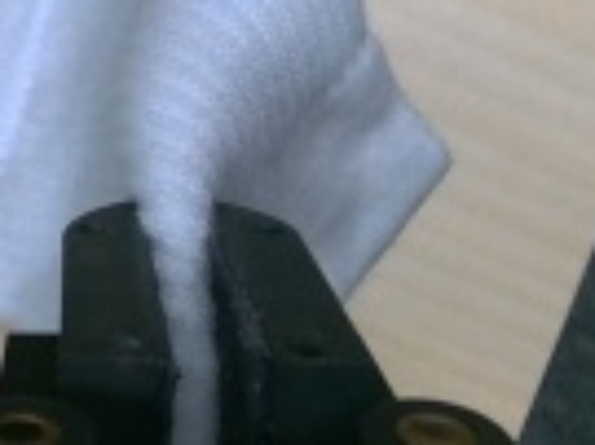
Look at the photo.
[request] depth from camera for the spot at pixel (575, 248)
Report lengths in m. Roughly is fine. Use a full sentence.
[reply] The estimated depth of the spot at pixel (575, 248) from the camera is 0.26 meters.
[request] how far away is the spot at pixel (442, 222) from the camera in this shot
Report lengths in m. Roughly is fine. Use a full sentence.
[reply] The z-distance from the camera to the spot at pixel (442, 222) is 0.26 meters.
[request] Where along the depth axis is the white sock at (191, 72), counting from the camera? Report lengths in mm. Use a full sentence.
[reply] The white sock at (191, 72) sits 115 millimeters from the camera.
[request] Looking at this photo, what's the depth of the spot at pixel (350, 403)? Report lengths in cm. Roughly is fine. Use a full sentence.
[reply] The camera sees the spot at pixel (350, 403) at a depth of 8 centimeters.
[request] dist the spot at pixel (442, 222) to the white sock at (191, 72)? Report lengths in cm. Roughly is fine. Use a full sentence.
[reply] The straight-line distance between the spot at pixel (442, 222) and the white sock at (191, 72) is 15 centimeters.
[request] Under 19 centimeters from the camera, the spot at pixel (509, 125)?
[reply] no
